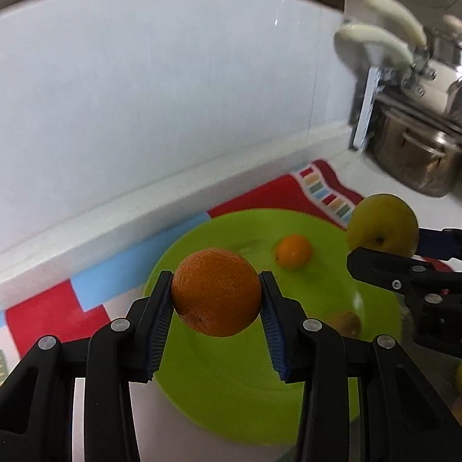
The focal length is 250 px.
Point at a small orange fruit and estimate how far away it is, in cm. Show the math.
Position in the image: (294, 250)
Edge pixels: (275, 261), (311, 243)
Size in the image = √((311 − 275)² + (261 − 243)²) = 40 px
Real size ≈ 3.7 cm
Depth = focal length × real size / size in the image = 250 × 3.7 / 40 = 23.1 cm
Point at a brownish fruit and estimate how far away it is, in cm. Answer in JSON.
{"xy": [346, 323], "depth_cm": 15.9}
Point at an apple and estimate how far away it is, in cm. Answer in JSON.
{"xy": [382, 228], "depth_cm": 12.8}
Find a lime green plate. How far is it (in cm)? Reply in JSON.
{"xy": [230, 379], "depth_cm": 15.3}
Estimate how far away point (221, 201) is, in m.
0.284
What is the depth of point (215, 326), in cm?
8.8
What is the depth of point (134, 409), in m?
0.137
